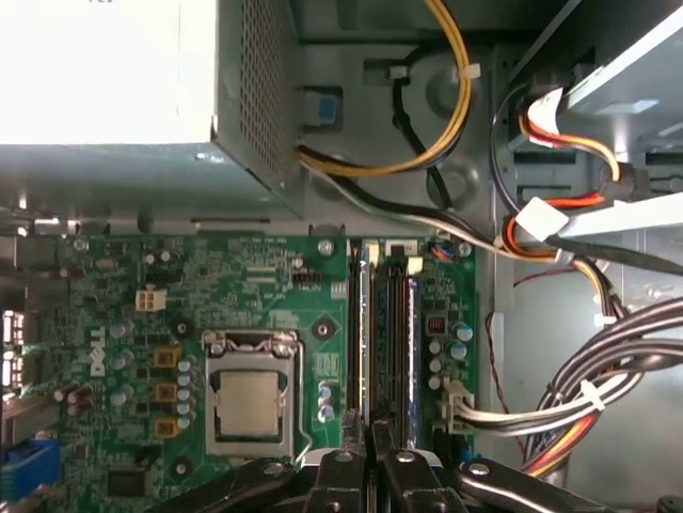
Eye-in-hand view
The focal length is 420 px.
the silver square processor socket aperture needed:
1.3in
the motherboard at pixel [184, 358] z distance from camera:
8.8in
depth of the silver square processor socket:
8.6in
